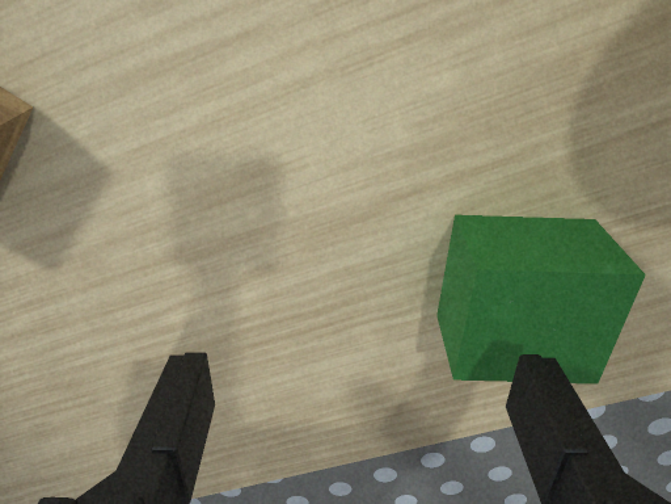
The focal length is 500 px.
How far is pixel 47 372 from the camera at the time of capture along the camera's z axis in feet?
0.719

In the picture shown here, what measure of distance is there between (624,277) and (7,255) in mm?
212

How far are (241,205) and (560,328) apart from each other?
11.3 centimetres

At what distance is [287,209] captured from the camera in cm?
17.6

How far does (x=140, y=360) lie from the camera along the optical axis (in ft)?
0.705

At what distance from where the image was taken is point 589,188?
171 mm

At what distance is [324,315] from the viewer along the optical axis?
0.660 ft

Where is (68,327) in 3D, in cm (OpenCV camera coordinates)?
(-10.9, 3.1, 20.5)

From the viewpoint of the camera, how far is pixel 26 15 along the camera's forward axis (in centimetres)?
14.3

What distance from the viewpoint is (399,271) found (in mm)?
189

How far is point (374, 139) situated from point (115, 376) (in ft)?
0.502

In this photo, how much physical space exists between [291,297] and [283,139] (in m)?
0.064

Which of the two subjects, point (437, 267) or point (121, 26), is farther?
point (437, 267)

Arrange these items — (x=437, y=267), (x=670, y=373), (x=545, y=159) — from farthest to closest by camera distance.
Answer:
1. (x=670, y=373)
2. (x=437, y=267)
3. (x=545, y=159)

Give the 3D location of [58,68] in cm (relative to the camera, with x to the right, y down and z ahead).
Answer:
(-8.4, -5.5, 15.1)

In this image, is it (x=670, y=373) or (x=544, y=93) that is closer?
(x=544, y=93)

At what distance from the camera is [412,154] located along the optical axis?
0.541 ft
